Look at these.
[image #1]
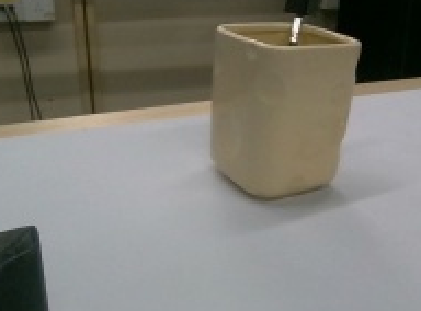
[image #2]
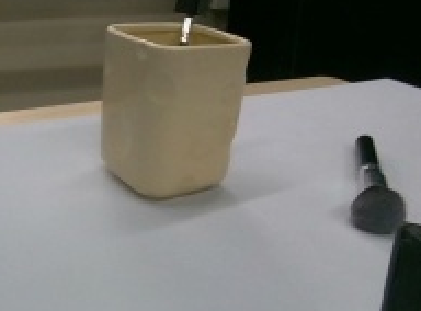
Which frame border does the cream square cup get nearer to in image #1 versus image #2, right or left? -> Right.
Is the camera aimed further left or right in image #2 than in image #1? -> Right.
